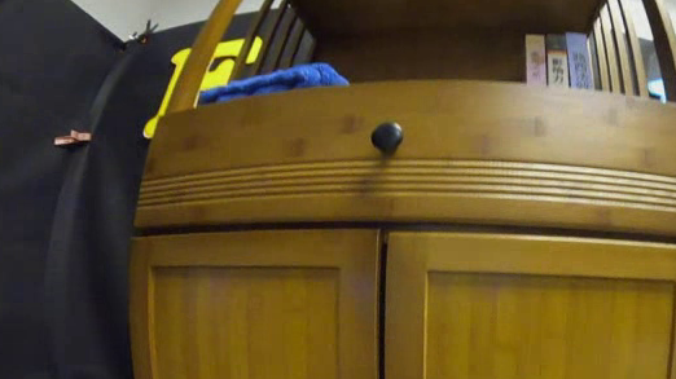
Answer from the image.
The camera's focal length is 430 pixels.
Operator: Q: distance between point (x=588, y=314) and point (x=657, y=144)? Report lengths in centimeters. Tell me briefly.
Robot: I get 19.2 centimeters.
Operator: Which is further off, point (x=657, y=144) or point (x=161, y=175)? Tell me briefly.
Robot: Point (x=161, y=175).
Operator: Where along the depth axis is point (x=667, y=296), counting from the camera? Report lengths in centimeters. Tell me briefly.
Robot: Approximately 24.8 centimeters.
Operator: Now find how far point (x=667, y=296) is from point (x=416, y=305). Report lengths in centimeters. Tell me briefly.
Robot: approx 21.4 centimeters
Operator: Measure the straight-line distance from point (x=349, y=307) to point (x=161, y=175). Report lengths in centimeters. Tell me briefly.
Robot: My estimate is 25.9 centimeters.
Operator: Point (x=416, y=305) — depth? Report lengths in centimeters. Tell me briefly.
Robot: Roughly 30.7 centimeters from the viewpoint.
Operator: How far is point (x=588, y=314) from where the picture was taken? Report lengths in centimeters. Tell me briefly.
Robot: Around 26.6 centimeters.
